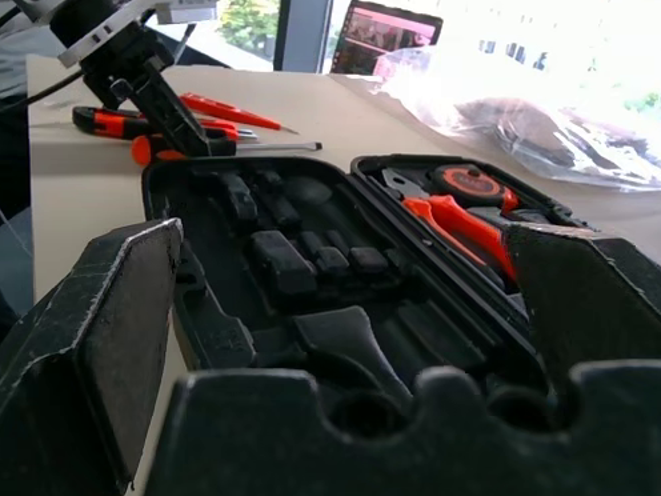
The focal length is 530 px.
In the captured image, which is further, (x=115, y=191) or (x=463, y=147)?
(x=463, y=147)

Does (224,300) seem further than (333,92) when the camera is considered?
No

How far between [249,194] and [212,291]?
0.091 meters

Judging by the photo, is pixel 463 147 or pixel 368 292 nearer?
pixel 368 292

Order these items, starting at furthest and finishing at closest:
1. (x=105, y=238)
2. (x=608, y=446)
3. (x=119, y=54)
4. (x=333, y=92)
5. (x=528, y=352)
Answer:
(x=333, y=92), (x=119, y=54), (x=528, y=352), (x=105, y=238), (x=608, y=446)

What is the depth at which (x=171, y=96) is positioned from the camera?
36.0 centimetres

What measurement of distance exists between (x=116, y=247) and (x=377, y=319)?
20.4 cm

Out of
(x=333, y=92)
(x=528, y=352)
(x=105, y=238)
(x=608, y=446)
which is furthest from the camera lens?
(x=333, y=92)

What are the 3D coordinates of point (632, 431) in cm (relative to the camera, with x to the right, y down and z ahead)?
(2.6, 1.6, 4.8)

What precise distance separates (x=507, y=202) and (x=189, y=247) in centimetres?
24.6

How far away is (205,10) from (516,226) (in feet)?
1.019

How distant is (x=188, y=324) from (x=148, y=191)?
0.122 m

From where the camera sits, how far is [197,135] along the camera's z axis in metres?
0.377

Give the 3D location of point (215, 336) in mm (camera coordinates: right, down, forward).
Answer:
(-48, 37, 220)

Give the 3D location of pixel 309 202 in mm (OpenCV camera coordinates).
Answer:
(-14, -31, 351)

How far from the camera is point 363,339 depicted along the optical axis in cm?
23.5

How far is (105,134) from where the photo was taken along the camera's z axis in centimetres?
40.8

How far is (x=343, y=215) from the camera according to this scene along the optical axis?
0.348m

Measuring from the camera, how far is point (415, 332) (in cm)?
25.9

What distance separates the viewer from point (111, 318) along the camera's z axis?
0.211ft

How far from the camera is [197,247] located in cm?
29.3

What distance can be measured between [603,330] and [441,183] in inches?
13.69

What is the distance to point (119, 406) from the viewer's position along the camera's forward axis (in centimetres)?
6.5
